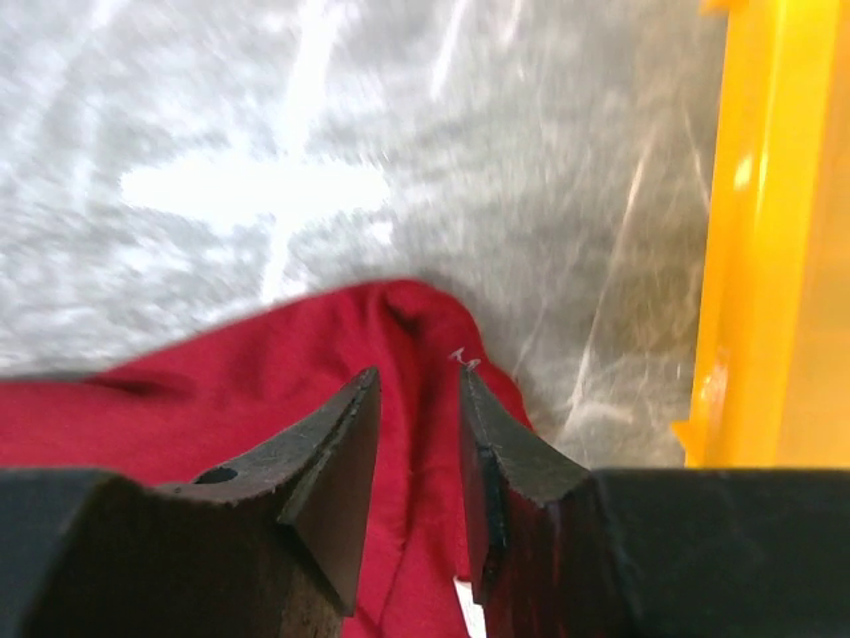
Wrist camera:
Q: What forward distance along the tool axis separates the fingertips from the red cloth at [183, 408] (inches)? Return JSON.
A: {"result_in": 0.8}
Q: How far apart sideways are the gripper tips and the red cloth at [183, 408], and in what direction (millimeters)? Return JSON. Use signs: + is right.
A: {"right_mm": -93}
